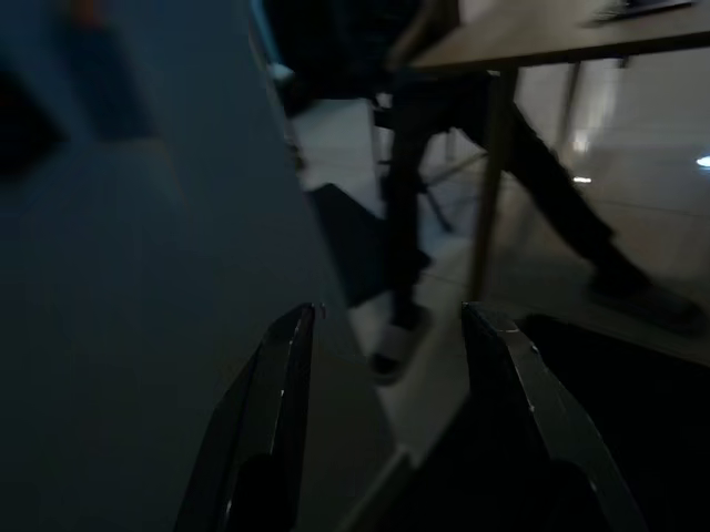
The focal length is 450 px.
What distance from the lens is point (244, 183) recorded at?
1.534 feet

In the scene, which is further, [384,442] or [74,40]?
[384,442]

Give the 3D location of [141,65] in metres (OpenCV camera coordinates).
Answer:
(-0.178, -0.165, 0.361)

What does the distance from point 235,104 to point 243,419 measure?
1.371 ft

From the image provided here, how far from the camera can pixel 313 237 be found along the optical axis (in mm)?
559

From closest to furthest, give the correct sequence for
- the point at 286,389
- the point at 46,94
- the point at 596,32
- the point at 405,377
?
the point at 286,389 < the point at 46,94 < the point at 596,32 < the point at 405,377

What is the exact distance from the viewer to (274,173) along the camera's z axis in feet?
1.612

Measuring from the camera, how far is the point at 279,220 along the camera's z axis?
0.513 metres

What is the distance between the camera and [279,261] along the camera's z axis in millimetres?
531

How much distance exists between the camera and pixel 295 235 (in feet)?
1.765

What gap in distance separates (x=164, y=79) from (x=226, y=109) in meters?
0.064

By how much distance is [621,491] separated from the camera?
64 mm

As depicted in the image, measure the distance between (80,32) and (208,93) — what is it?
109 millimetres

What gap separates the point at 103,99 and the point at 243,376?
35.5 cm

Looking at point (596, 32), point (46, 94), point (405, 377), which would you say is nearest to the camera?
point (46, 94)

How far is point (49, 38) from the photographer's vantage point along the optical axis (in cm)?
31.3

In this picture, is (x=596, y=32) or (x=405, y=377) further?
(x=405, y=377)

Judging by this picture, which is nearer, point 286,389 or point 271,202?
point 286,389

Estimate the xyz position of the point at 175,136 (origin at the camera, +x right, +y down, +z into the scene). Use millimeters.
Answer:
(-165, -118, 401)

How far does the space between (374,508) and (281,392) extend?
93.1 cm

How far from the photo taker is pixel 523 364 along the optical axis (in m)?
0.082

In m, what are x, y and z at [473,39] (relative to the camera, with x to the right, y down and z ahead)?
(0.209, -0.411, 0.798)

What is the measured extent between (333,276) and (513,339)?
518 mm
